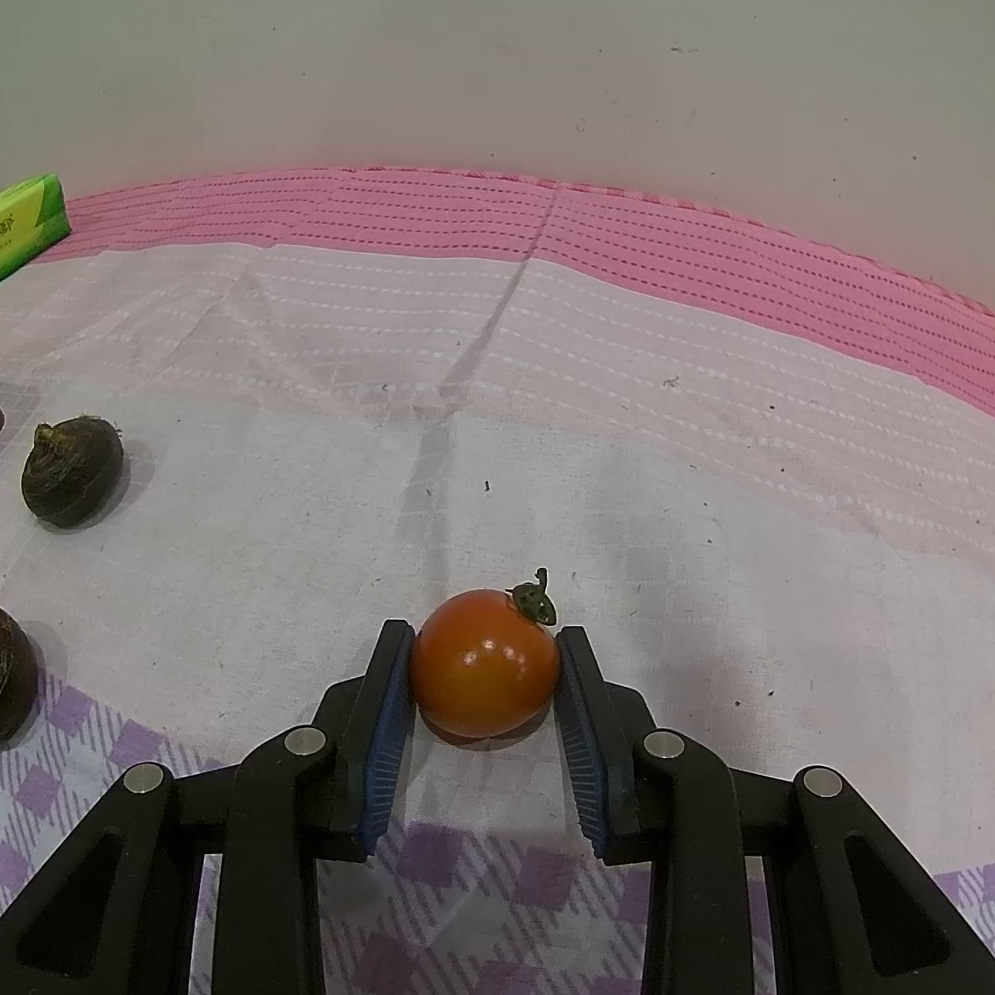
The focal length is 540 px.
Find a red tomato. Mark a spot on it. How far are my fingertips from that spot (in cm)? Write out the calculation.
Where the fingertips would meet: at (485, 650), depth ≈ 12.9 cm
Red tomato: at (485, 664), depth ≈ 10.1 cm
Forward = object depth - fingertip depth = 10.1 - 12.9 = -2.8 cm
Right of the fingertips ≈ 0.0 cm
Down from the fingertips ≈ -0.5 cm
Total distance = sqrt(forward^2 + right^2 + down^2) = sqrt((-2.8)^2 + 0.0^2 + (-0.5)^2) = 2.8 cm
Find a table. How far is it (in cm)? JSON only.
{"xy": [655, 451], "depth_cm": 17.4}
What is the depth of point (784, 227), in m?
0.326
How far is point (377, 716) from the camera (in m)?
0.086
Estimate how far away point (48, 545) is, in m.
0.140
